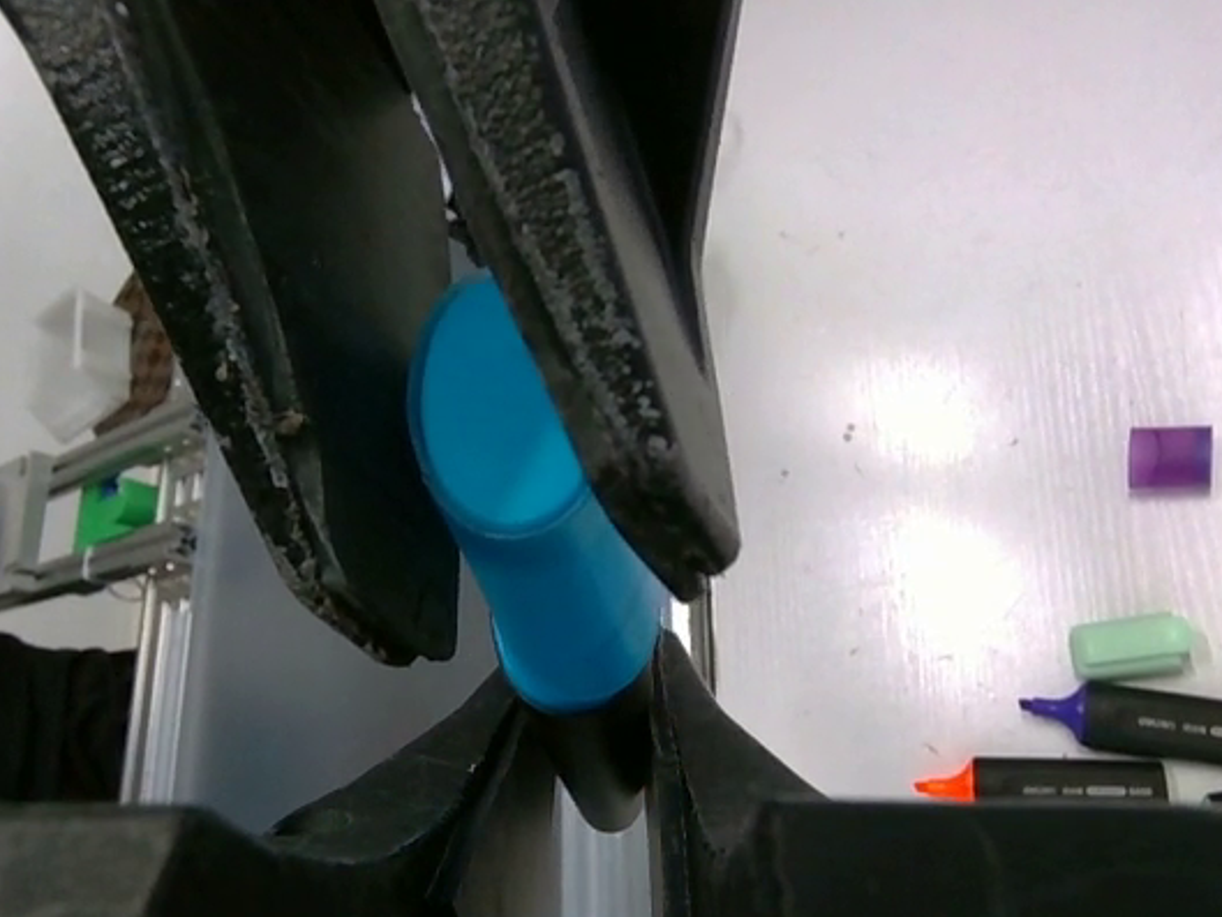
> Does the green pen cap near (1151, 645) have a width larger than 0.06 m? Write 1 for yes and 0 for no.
0
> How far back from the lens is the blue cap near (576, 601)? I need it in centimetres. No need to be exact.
8 cm
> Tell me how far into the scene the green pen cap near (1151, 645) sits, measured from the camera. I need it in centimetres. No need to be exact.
36 cm
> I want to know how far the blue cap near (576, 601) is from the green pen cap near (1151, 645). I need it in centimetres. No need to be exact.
36 cm
